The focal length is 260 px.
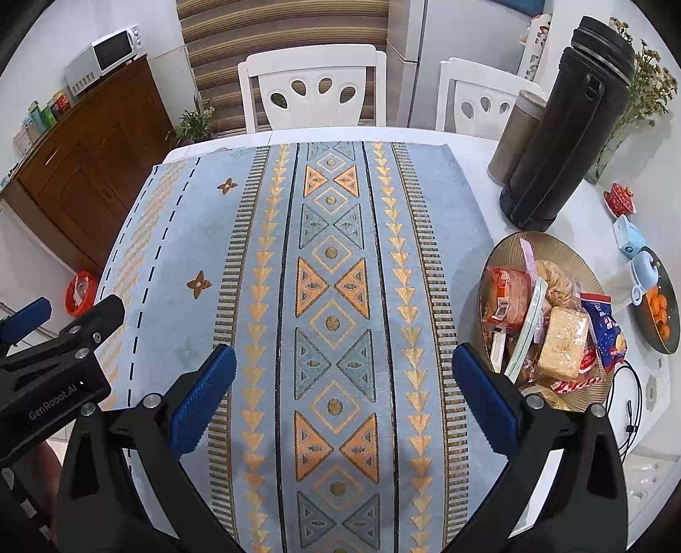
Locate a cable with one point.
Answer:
[628,404]

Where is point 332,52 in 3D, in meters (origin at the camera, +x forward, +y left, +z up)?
(0.457, 0.019, 0.528)

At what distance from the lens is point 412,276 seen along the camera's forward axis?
343mm

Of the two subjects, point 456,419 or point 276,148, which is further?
point 276,148

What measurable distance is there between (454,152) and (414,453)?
21.30 inches

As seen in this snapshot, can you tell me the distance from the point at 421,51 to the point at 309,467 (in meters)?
1.25

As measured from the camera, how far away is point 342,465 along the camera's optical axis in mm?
235

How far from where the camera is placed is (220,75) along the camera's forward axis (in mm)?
1246

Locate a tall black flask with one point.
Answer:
(563, 122)

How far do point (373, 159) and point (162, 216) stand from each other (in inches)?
16.33

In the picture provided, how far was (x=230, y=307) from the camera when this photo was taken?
1.065ft

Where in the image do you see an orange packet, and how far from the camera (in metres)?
[506, 297], 0.241 metres

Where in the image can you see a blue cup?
[643,272]

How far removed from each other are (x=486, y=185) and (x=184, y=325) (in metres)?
0.56

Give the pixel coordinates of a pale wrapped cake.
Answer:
(559, 342)

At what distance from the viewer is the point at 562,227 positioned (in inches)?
15.49

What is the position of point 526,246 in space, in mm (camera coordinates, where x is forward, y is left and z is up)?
(288, -249, 39)

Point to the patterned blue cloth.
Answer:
[332,276]

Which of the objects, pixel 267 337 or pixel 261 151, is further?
pixel 261 151

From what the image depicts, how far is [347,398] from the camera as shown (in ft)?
0.89

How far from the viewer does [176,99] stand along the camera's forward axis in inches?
50.57

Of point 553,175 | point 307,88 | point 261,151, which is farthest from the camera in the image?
point 307,88

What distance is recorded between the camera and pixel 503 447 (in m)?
0.06
